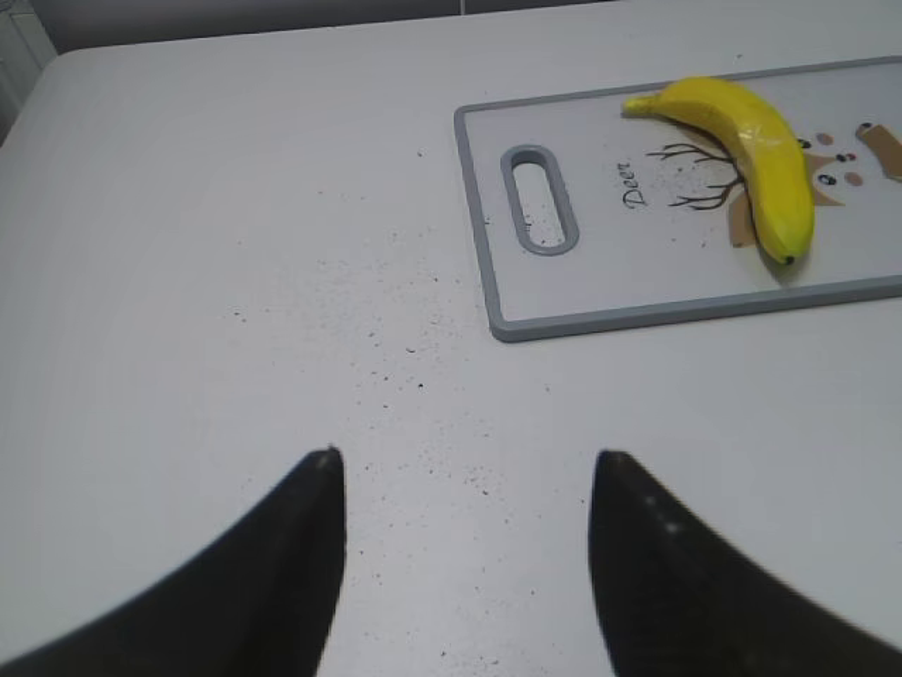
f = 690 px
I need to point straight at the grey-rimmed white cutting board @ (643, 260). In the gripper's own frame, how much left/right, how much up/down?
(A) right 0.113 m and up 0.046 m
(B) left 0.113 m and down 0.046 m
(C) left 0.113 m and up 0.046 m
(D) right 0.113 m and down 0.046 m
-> D
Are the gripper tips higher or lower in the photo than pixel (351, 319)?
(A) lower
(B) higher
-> A
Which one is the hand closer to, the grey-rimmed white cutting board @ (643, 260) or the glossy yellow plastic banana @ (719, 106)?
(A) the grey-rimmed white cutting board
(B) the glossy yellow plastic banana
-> A
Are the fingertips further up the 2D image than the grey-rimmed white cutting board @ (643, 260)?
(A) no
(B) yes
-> A
